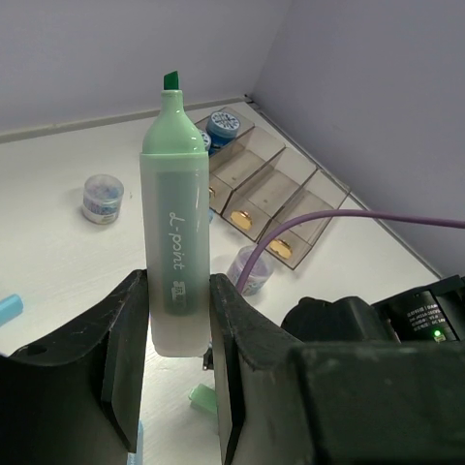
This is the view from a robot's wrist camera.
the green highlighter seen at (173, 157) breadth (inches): 0.9
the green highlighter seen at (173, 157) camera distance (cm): 12.4
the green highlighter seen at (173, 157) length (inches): 4.1
